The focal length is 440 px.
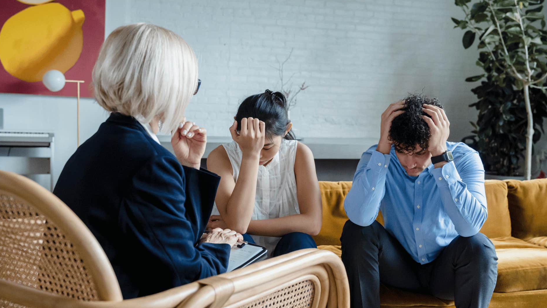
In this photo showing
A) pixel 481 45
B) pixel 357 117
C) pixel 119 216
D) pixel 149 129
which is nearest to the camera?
pixel 119 216

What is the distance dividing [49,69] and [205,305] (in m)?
4.12

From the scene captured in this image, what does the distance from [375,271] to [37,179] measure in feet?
12.4

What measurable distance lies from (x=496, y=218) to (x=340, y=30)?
336cm

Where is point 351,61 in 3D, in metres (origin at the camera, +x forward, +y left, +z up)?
(5.26, -0.93, 1.10)

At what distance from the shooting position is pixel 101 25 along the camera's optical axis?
14.1 feet

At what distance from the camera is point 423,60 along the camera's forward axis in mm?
5443

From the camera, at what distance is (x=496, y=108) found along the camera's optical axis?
4.71 m

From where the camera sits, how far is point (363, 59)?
17.3 feet

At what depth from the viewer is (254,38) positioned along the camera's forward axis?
4944 mm

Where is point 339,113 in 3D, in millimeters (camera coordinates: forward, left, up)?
(5305, -801, 493)

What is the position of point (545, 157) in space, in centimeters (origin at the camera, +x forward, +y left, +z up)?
(514, -317, -4)

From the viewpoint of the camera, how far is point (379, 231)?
1.70 meters

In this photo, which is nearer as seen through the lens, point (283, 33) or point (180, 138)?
point (180, 138)

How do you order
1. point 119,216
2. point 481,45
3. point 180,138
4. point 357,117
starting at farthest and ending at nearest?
1. point 357,117
2. point 481,45
3. point 180,138
4. point 119,216

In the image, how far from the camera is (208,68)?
16.0 feet

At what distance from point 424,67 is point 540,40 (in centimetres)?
144

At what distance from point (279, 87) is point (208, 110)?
872 millimetres

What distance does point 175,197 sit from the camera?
0.86m

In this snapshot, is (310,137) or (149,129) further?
(310,137)

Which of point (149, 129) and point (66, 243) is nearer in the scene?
point (66, 243)

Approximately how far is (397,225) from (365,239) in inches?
8.1

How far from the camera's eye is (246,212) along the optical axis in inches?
60.9
